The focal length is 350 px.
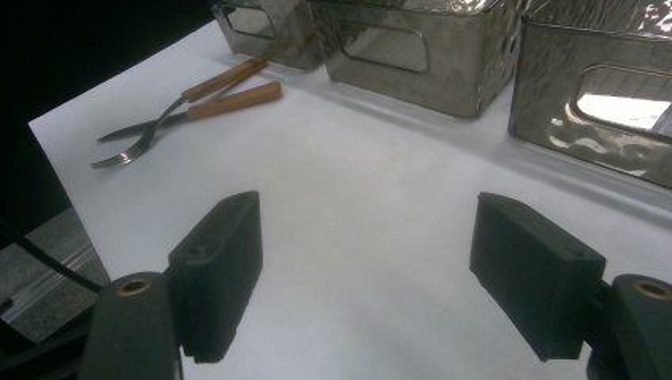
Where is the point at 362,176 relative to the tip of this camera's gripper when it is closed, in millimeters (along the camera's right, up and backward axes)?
(9, 16, -124)

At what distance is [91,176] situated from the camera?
12.52 inches

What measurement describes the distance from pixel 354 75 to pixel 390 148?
8.7cm

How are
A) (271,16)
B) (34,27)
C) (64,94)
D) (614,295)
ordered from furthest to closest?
(64,94) > (34,27) > (271,16) > (614,295)

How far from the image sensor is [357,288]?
182mm

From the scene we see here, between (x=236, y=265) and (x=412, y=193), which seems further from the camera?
(x=412, y=193)

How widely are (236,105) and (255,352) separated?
0.23 metres

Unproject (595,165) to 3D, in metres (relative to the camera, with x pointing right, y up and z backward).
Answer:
(0.149, 0.014, -0.197)

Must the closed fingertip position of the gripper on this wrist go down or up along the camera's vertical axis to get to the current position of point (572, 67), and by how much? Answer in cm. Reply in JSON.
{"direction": "up", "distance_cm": 6.7}

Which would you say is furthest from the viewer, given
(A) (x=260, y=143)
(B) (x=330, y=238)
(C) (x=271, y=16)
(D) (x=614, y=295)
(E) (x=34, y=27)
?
(E) (x=34, y=27)

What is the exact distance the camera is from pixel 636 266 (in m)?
0.16

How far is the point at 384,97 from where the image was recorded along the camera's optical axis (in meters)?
0.29

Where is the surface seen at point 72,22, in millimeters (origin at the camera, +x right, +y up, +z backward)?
(-706, 449, -916)

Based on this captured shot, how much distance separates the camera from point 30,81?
3.122 ft

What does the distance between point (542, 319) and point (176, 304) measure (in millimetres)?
76

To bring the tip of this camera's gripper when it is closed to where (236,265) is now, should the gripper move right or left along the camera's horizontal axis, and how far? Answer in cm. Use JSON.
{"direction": "left", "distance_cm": 3.1}

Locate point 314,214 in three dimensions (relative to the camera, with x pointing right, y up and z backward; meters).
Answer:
(-0.013, -0.016, -0.223)

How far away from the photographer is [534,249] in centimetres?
7.5

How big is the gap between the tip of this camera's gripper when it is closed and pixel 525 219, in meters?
0.05

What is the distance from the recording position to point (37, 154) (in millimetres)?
1073

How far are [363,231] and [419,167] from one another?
0.06m

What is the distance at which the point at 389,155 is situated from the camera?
243 millimetres

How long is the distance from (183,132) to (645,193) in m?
0.35

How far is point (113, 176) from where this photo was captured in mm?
309

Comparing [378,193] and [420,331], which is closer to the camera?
[420,331]

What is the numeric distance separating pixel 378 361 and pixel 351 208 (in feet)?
0.30

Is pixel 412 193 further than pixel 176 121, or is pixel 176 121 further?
pixel 176 121
